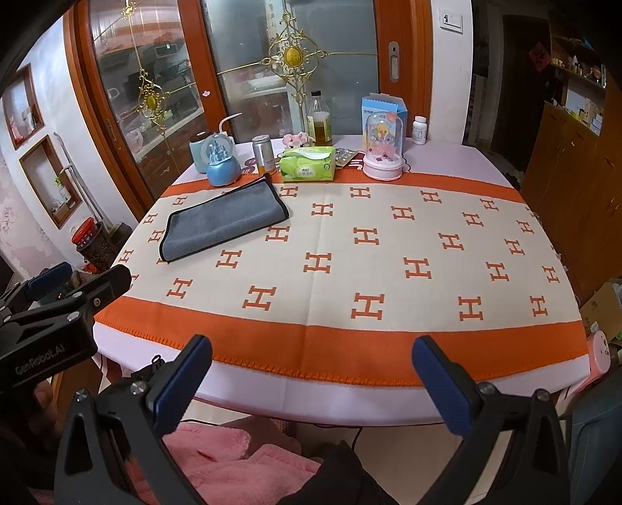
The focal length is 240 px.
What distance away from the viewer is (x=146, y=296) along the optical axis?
0.406m

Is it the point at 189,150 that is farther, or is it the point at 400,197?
the point at 189,150

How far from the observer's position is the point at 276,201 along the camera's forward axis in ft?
1.665

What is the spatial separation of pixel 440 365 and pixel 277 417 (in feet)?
0.868

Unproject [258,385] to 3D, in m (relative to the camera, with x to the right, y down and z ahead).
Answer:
(-0.073, 0.162, 0.291)

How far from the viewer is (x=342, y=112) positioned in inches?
30.44

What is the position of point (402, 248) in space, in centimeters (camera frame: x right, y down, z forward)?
(16.6, -3.5, 41.4)

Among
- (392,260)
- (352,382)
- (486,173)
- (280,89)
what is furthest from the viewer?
(280,89)

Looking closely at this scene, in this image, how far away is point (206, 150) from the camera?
22.21 inches

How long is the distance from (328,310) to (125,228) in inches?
66.66

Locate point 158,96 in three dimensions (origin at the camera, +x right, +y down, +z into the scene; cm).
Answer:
(-71.0, -78.7, 70.5)

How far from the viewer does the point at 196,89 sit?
0.708 m

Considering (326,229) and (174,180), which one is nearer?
(326,229)

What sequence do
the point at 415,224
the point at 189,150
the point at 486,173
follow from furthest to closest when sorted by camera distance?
the point at 189,150
the point at 486,173
the point at 415,224

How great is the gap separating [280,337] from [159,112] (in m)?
1.159

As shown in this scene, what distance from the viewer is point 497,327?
0.290 m

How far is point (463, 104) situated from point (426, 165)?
0.383 meters

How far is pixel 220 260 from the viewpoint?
443mm

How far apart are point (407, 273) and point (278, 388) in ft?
0.894

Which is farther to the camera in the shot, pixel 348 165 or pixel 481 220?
pixel 348 165

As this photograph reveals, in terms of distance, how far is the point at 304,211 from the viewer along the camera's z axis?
1.665 ft

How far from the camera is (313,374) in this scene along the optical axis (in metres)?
0.295

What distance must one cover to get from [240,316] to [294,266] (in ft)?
0.413
